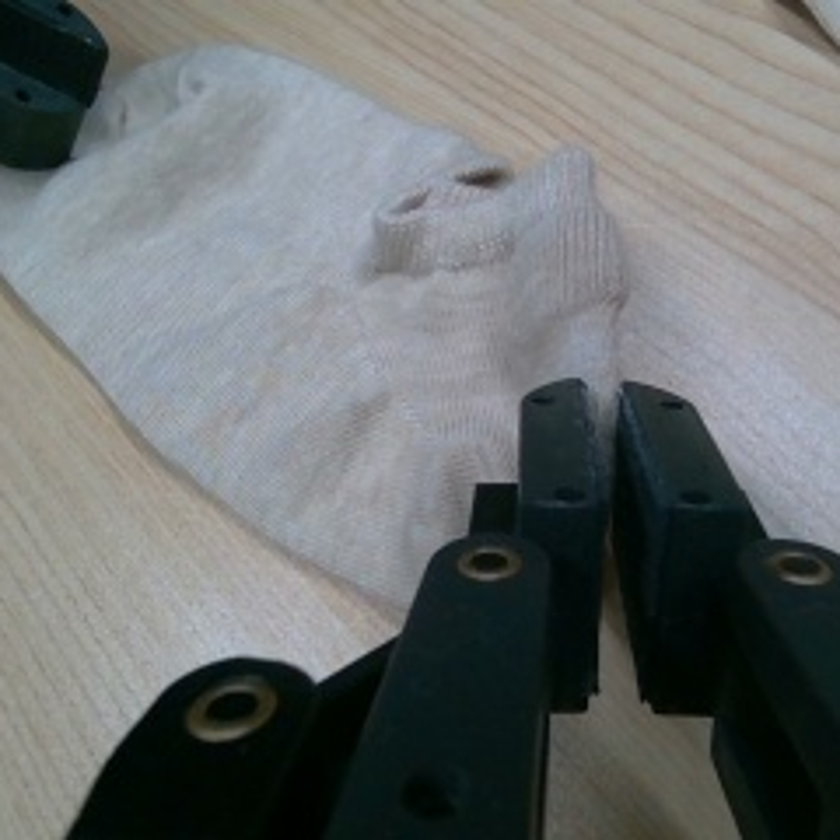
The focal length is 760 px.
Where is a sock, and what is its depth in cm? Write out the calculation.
Position in the image: (313, 288)
Edges: (151, 440), (453, 133)
Size in the image = √((453 - 151)² + (440 - 133)²) = 431 px
True size ≈ 8.5 cm
Depth = focal length × true size / size in the image = 760 × 8.5 / 431 = 15.0 cm
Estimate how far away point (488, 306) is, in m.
0.124
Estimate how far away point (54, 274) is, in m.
0.161
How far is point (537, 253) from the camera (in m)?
0.122
